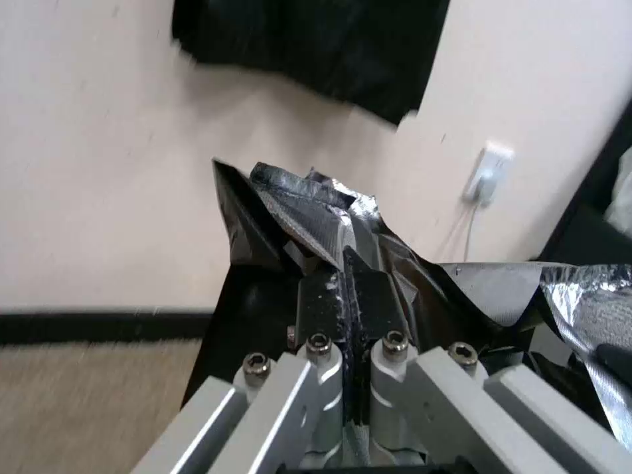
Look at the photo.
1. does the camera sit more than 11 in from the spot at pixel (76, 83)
yes
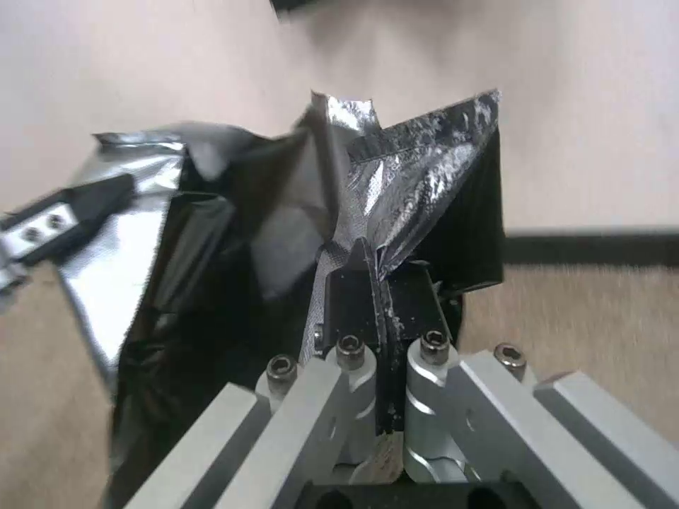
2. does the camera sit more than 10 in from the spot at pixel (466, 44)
yes
